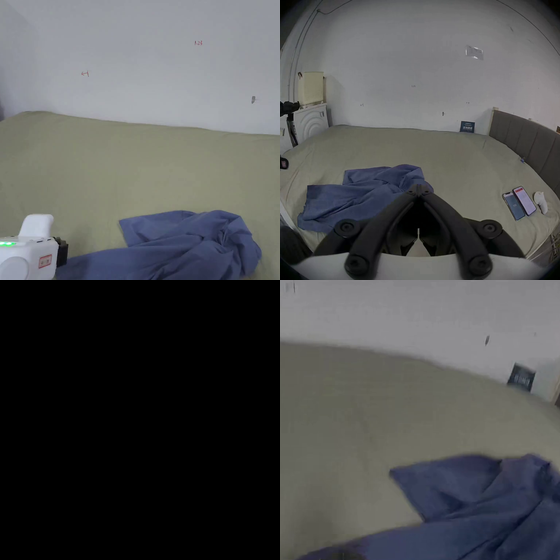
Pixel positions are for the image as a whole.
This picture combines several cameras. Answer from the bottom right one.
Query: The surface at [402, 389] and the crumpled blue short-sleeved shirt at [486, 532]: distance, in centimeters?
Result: Straight line: 45.5 centimeters.
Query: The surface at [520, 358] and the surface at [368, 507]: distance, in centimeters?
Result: Straight line: 124.4 centimeters.
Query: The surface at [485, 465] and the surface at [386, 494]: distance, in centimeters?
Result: Straight line: 21.5 centimeters.
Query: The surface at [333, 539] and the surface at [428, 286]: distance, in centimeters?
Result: Straight line: 105.3 centimeters.
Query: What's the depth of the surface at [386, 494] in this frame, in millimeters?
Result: 306 millimeters.
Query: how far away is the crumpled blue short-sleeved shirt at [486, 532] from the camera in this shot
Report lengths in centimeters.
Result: That's 29.3 centimeters.
